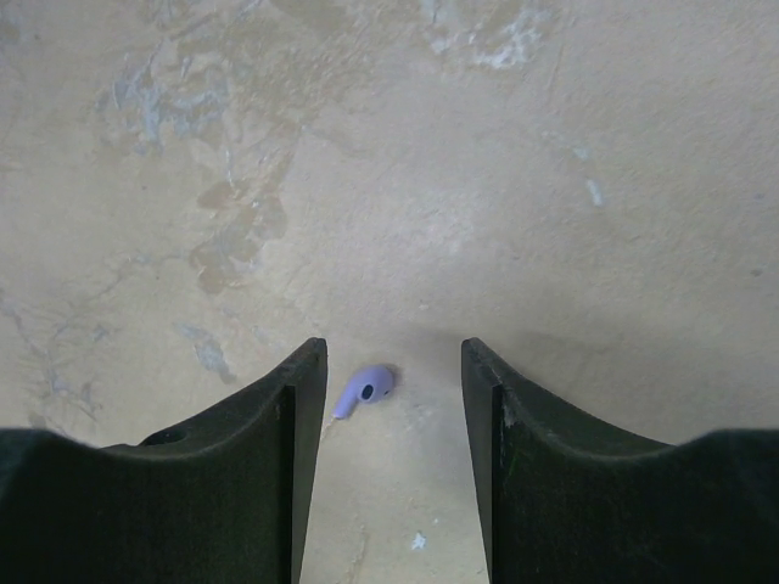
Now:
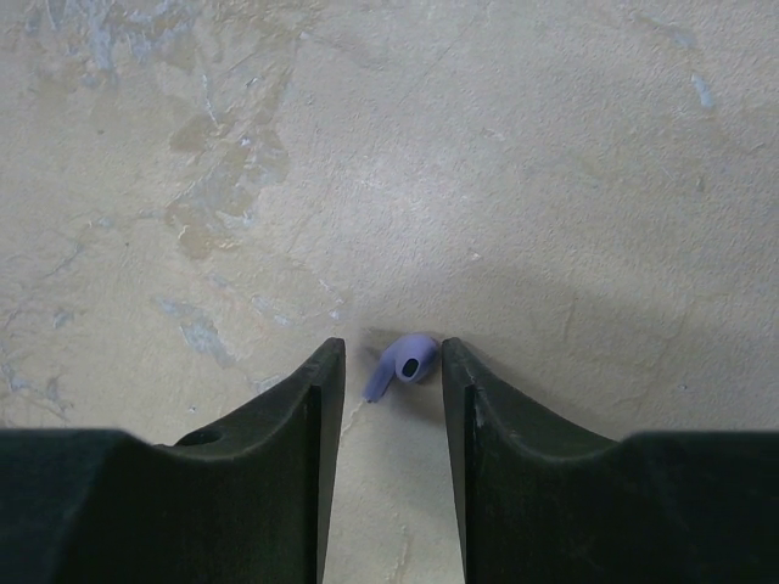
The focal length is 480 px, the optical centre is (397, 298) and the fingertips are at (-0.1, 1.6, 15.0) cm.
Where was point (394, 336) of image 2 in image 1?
[360, 365]
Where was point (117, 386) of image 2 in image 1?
[139, 393]
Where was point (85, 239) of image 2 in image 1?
[124, 271]
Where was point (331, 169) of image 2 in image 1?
[319, 231]
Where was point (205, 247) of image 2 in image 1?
[218, 284]
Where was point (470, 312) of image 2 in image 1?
[421, 349]
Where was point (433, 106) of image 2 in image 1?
[397, 188]
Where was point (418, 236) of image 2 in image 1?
[382, 287]
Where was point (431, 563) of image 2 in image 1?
[383, 559]
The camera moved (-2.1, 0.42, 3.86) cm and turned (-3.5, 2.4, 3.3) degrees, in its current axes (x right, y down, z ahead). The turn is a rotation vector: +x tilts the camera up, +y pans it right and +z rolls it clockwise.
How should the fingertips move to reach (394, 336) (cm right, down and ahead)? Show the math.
In image 1: (360, 365)
Lens distortion: small
Corrected for the turn = (360, 365) rotated by (3.5, -2.4, -3.3) degrees = (343, 338)
Shift in x = 343 - 394 = -51 px
Pixels from centre = 343 - 397 = -54 px
Depth = (focal length * move right - pixels from centre * move ahead) / shift = (480 * (-2.1) - (-54) * 3.86) / (-51) = (-1008 - (-208.44)) / (-51) = -799.56 / (-51) = 15.7 cm
Right of the camera = (x - centre x) * depth / focal length = (394 - 397) * 15.7 / 480 = -0.1 cm
Down from the camera = (y - centre y) * depth / focal length = (336 - 298) * 15.7 / 480 = 1.2 cm
From the fingertips = (right, down, depth) - fingertips = (-0.1, 1.2, 15.7) - (-0.1, 1.6, 15.0) = (0.0, -0.4, 0.7) cm
Between the fingers? maybe
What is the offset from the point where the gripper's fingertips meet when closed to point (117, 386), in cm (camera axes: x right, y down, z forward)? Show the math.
In image 1: (139, 393)
Lens distortion: small
Corrected for the turn = (139, 393) rotated by (3.5, -2.4, -3.3) degrees = (121, 380)
Shift in y = 380 - 386 = -6 px, too small to triangulate
Estimated depth ≈ 20.1 cm
Right of the camera ≈ -11.9 cm
Down from the camera ≈ 3.7 cm
From the fingertips = (right, down, depth) - fingertips = (-11.9, 3.7, 20.1) - (-0.1, 1.6, 15.0) = (-11.8, 2.1, 5.1) cm
Between the fingers? no
